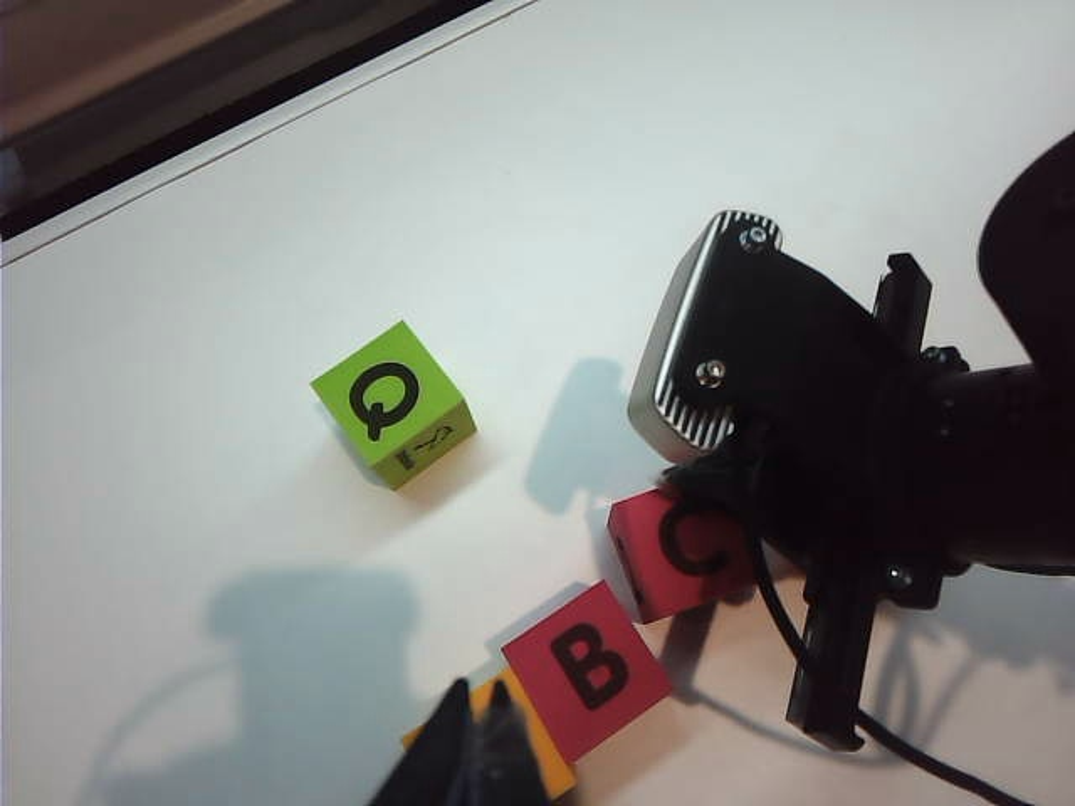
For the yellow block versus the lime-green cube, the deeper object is the lime-green cube.
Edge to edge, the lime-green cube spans 5.1 cm.
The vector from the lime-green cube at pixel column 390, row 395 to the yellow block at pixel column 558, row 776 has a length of 17.2 cm.
